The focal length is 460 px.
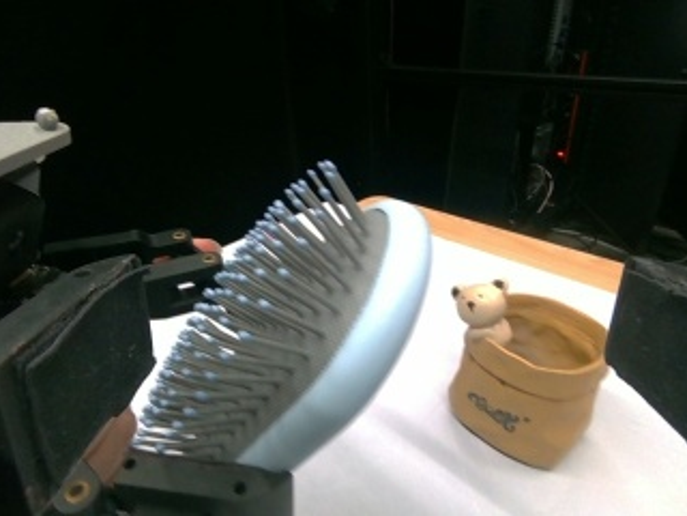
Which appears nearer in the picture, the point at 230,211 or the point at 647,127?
the point at 230,211

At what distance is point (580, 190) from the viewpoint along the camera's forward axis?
186.2 centimetres

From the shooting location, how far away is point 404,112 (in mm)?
1440

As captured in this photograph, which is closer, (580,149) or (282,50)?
(282,50)

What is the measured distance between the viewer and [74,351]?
65 millimetres

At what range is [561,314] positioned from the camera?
0.28m

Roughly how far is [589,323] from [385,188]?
133.2cm

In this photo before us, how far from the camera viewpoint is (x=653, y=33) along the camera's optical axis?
1.39m

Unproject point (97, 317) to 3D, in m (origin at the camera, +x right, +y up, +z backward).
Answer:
(-0.038, -0.009, -0.071)

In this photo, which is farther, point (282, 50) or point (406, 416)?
point (282, 50)

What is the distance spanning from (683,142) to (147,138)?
5.062 ft

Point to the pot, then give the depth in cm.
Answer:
(529, 381), 24.6 cm

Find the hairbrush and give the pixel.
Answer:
(314, 323)

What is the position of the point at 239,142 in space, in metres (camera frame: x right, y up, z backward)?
(-0.288, 0.318, -1.274)

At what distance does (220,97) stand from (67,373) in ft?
4.07

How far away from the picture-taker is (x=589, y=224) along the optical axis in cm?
184.2

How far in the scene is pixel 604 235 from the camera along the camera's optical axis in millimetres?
1758

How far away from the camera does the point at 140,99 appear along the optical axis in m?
1.05

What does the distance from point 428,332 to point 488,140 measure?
123.8cm
